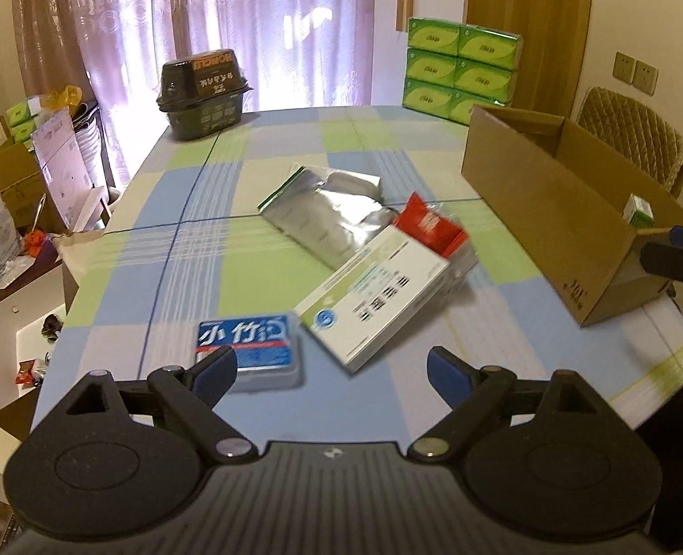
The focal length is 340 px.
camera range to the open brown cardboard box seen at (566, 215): 30.0 centimeters.
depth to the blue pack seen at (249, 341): 24.9 centimeters.
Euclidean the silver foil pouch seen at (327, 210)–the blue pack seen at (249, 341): 16.6 centimeters.
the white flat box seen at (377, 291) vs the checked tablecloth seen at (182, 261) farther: The checked tablecloth.
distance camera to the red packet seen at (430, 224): 29.7 centimeters.
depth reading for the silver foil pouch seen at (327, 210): 35.0 centimeters.
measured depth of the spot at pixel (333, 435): 22.8 centimeters.
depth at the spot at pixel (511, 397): 8.5 centimeters.
